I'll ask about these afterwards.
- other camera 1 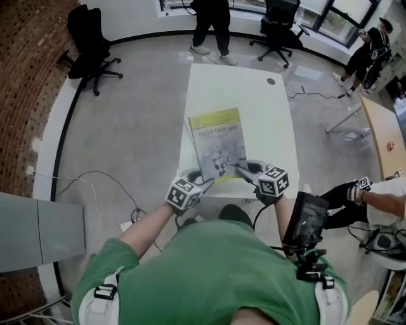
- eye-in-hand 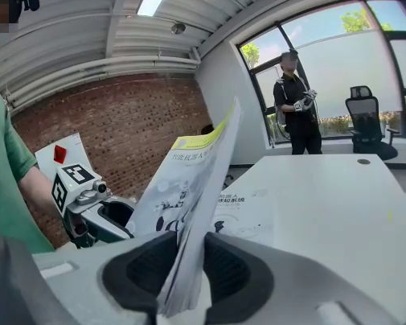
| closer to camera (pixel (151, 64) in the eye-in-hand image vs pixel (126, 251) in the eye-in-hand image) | pixel (126, 251) in the eye-in-hand image |
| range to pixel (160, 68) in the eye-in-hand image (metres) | 1.92 |
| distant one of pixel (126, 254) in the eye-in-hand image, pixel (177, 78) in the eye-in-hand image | pixel (177, 78) in the eye-in-hand image |
